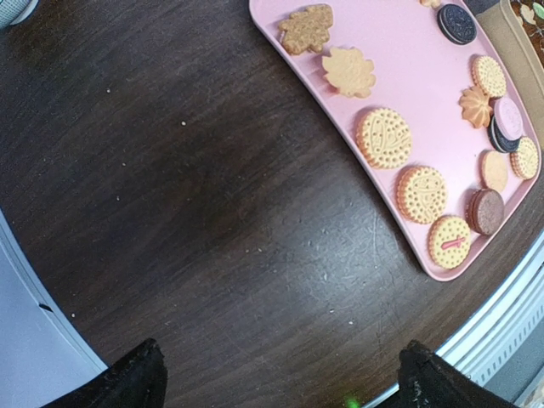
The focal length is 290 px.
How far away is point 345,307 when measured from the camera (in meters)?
0.225

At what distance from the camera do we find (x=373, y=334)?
232 millimetres

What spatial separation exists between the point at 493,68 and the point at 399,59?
0.394ft

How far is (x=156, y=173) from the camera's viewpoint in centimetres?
19.6

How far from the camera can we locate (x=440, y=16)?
0.672 ft

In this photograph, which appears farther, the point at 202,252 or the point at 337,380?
the point at 337,380

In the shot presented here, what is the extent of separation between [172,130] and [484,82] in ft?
0.960

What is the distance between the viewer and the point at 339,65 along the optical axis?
0.627 feet

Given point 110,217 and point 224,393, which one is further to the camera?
point 224,393

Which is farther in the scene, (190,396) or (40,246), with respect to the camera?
(190,396)

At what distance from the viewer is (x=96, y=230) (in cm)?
19.2

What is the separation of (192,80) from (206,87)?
0.044 feet

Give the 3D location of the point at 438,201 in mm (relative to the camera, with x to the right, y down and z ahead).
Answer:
(133, -10, 215)

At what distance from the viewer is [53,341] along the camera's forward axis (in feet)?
0.618

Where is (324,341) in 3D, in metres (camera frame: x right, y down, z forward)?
(0.038, 0.109, 0.226)

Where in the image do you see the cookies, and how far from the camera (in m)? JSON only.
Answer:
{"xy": [383, 138], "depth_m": 0.203}

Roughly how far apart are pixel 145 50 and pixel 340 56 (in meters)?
0.152

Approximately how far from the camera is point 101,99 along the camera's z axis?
0.184 m
